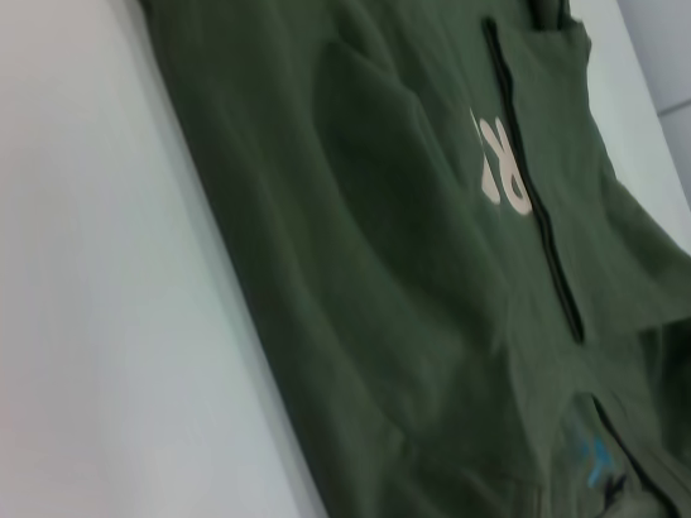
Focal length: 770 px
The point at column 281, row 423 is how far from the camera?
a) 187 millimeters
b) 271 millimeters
a
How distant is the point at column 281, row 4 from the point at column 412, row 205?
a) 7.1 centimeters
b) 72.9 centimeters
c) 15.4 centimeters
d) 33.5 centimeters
a
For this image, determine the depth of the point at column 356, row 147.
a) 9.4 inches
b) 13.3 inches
a
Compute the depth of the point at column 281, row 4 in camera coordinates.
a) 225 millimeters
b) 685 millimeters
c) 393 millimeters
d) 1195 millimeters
a
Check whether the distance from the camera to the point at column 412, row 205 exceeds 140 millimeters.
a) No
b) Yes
b
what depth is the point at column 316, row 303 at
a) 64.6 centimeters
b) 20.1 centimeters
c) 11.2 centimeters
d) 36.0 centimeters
b
